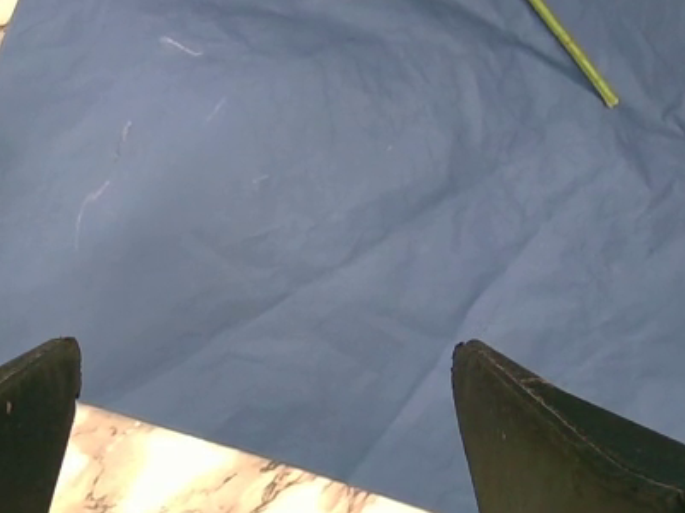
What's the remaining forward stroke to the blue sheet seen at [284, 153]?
Around 7.5in forward.

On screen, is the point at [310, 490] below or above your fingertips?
In the 2D image, the point at [310, 490] is below the fingertips.

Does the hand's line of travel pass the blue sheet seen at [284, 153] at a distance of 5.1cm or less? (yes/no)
no

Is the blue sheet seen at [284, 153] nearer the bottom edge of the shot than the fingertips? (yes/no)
No.

